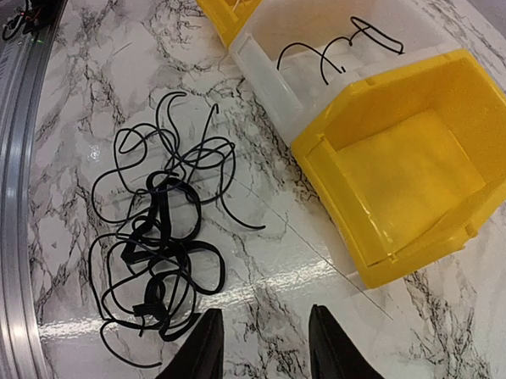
**Question:** Give the lateral move that would center the gripper on the yellow bin at (x=419, y=150). Report lengths in millimetres.
**Answer:** 144 mm to the right

**Question:** Which way is the translucent white bin at (x=311, y=16), left or right of the gripper jaws?
**Answer:** right

**Question:** I'd like to know the vertical offset, gripper frame, from my fingers' line to the translucent white bin at (x=311, y=16). Report lengths in millimetres.
**Answer:** 113 mm up

